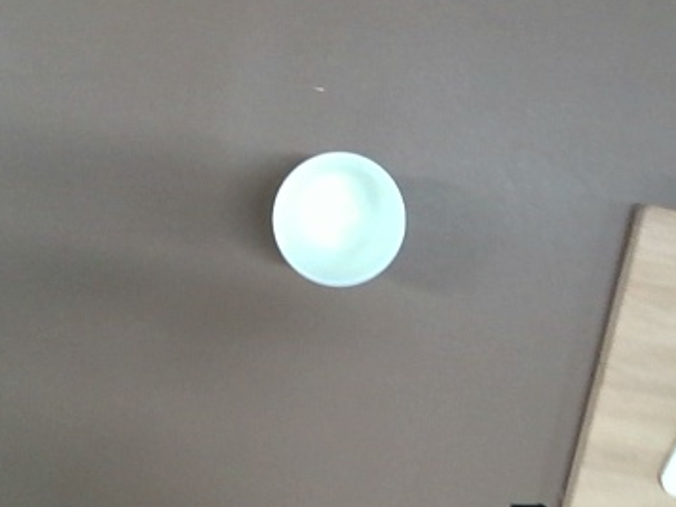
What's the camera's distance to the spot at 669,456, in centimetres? I'd estimate 50 cm.
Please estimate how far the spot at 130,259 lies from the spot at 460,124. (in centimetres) 24 cm
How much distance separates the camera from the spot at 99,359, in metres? The spot at 99,359 sits about 0.51 m away.
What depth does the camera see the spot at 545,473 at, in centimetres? It's about 52 cm away.
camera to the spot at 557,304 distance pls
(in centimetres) Its depth is about 51 cm.
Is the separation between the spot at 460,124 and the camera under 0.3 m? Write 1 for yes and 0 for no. 0
